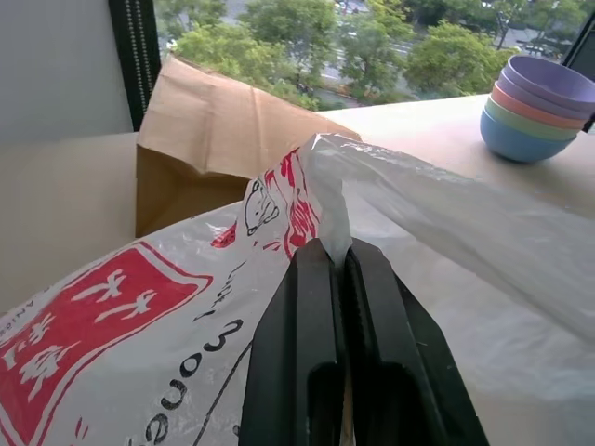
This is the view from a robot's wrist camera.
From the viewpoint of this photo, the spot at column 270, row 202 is 14.8 cm away.
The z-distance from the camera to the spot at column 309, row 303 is 6.7 cm.
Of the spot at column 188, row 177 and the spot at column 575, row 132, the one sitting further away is the spot at column 575, row 132.
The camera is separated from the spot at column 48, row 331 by 14.9 cm.
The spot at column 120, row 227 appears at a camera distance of 31.4 cm.
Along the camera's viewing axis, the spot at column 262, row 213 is 15.1 cm out.
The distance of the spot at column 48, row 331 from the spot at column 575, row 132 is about 58.6 cm.
